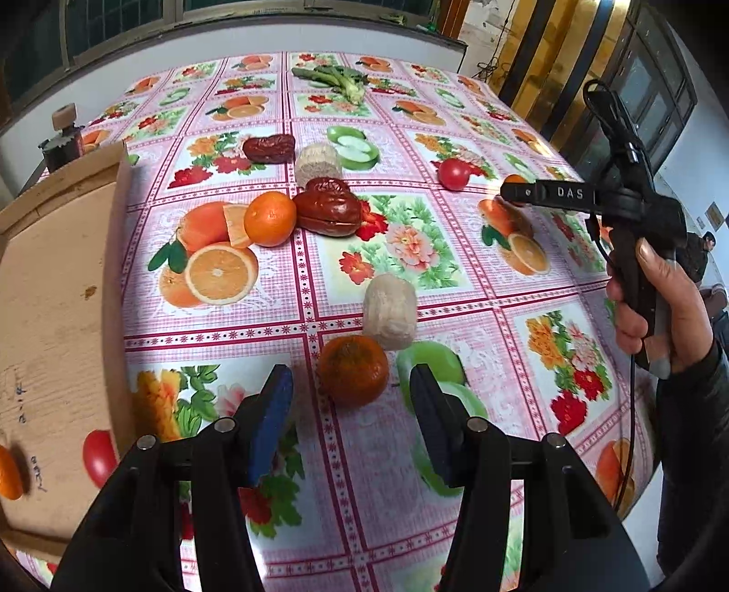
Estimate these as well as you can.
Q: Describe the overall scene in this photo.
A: A table covered with a patterned cloth has fruit and vegetables spread over it, with a cardboard box on the left. Two dark gripper fingers reach in from the bottom of the view. On the right, a person's hand holds another gripper device over the table.
Q: Which object, the red tomato located at (454, 174) or the tangerine located at (353, 370), has more distance to the camera? Tell me briefly.
A: The red tomato, it's more distant.
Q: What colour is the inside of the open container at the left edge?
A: It is brown.
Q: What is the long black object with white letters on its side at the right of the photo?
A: It is a hand-held gripper device marked "DAS".
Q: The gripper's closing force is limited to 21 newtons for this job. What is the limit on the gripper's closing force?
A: The closing force is limited to 21 newtons.
